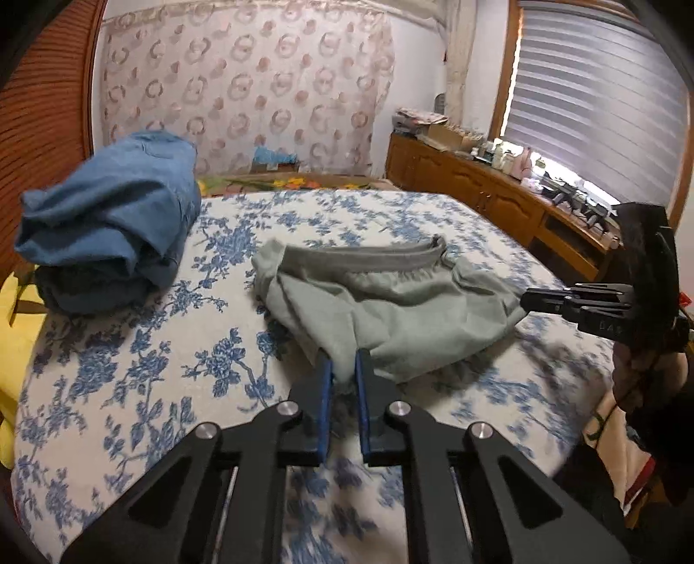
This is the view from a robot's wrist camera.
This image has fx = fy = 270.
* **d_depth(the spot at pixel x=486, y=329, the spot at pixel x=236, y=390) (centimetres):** 3.1
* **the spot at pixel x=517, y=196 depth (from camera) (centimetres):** 114.8
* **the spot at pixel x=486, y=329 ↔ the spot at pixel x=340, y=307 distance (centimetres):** 11.6
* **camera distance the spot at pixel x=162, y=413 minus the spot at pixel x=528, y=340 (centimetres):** -9.8
